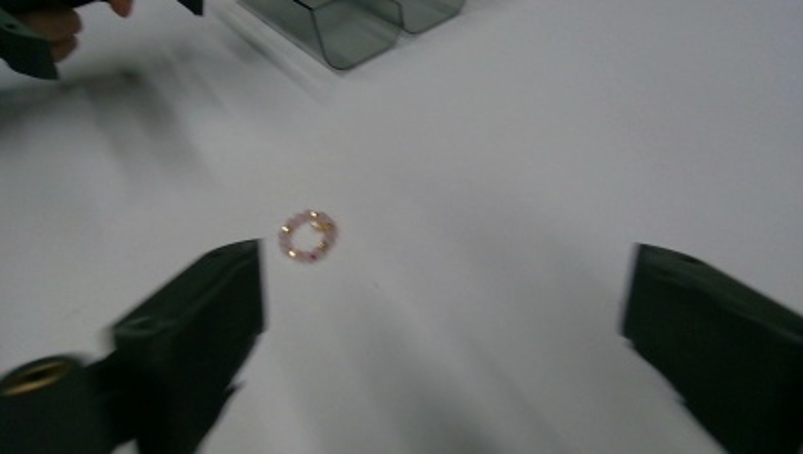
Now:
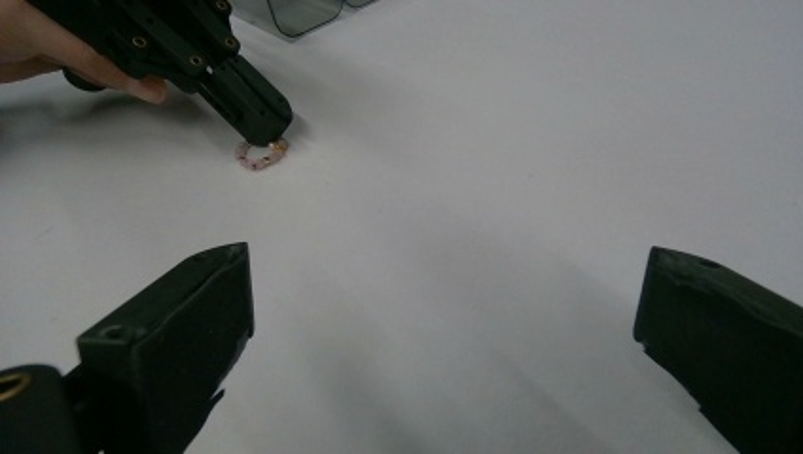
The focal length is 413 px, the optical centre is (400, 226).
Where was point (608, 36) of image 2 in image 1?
[720, 103]
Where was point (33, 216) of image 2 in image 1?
[62, 285]
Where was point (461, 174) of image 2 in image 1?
[533, 293]
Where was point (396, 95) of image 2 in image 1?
[458, 164]
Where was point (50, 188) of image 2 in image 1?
[81, 248]
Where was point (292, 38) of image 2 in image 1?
[341, 71]
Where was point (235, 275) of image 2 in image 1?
on the gripper
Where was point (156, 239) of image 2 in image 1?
hidden
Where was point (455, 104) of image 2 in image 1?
[527, 186]
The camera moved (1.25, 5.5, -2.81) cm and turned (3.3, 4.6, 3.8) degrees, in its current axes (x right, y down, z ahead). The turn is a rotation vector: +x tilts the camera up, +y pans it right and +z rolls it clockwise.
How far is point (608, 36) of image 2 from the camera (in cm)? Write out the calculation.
Match in image 1: (720, 103)
Lens distortion: small
Without the rotation = (720, 103) rotated by (-3.3, -4.6, -3.8) degrees = (658, 116)
Parallax in y = 116 - 36 = 80 px
Pixels from centre = 116 - 226 = -110 px
Depth = (focal length × move down - pixels from centre × move ahead) / parallax = (413 × 5.5 - (-110) × (-2.81)) / 80 = (2271.5 - 309.1) / 80 = 1962.4 / 80 = 24.5 cm
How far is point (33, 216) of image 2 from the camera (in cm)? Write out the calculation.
Match in image 1: (62, 285)
Lens distortion: small
Without the rotation = (62, 285) rotated by (-3.3, -4.6, -3.8) degrees = (4, 340)
Parallax in y = 340 - 216 = 124 px
Pixels from centre = 340 - 226 = 114 px
Depth = (focal length × move down - pixels from centre × move ahead) / parallax = (413 × 5.5 - 114 × (-2.81)) / 124 = (2271.5 - (-320.34)) / 124 = 2591.84 / 124 = 20.9 cm
